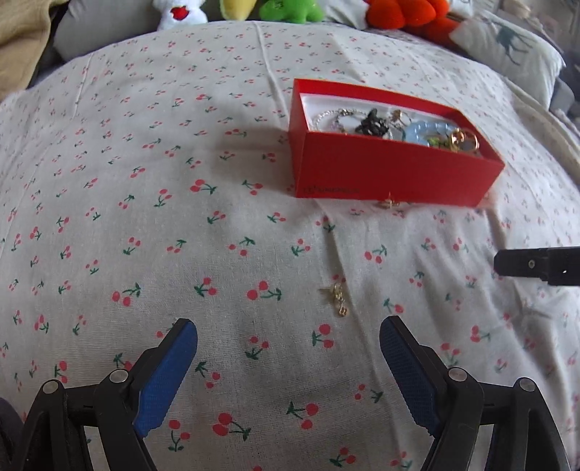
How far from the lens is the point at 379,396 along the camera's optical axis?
0.12m

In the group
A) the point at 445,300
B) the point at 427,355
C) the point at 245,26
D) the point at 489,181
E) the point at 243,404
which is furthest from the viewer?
the point at 245,26

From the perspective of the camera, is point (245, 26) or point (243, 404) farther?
point (245, 26)

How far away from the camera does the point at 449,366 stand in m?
0.13

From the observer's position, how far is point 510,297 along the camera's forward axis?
0.507 ft

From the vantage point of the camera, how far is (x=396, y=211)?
0.640ft

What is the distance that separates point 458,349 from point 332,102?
220 mm

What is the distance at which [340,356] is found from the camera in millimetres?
131

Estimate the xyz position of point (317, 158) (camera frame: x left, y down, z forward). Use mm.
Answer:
(-18, -56, 169)

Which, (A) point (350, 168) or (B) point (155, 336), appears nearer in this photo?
(B) point (155, 336)

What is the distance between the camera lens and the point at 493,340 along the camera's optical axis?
135mm

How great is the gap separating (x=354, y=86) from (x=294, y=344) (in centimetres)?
21.8

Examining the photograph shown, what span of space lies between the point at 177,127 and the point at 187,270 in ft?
0.53

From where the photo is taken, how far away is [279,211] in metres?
0.18

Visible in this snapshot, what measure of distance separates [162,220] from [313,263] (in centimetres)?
10.4

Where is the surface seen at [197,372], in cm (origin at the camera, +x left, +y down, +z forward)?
(4.8, 6.6, 12.0)

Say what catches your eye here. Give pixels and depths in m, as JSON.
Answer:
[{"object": "cherry-print bedspread", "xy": [145, 217], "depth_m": 0.165}, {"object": "small gold earring", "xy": [337, 299], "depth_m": 0.151}]

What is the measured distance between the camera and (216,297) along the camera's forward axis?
0.14 metres
